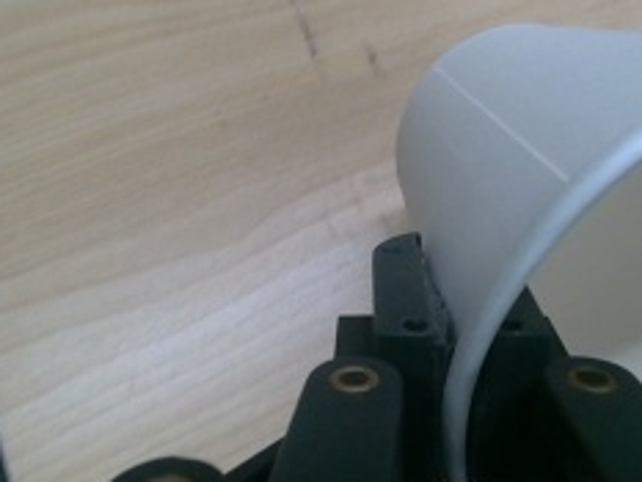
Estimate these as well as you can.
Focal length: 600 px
Depth ordering question: the spot at (216, 442) in front of the spot at (577, 304) relative to the camera? (yes/no) -> no
I'm trying to tell which is farther from the camera, the spot at (53, 136) or the spot at (433, 119). -> the spot at (53, 136)
Estimate the distance that separates the spot at (216, 442) and the spot at (577, 304). No need to be exact. -> roughly 123 mm
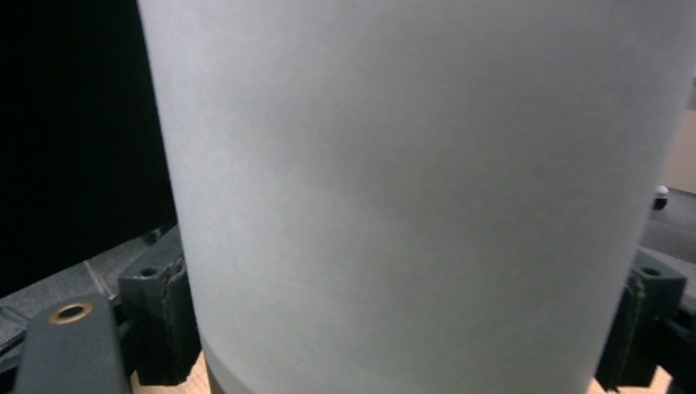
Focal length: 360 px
Depth ordering question: the spot at (128, 104) in front of the spot at (394, 276) relative to the camera? (yes/no) -> no
I'm trying to tell which is farther from the camera, the spot at (138, 104) or the spot at (79, 35). -> the spot at (138, 104)
Estimate the distance that separates the spot at (132, 102) and the spot at (79, 35). No need to be exact. -> roughly 193 mm
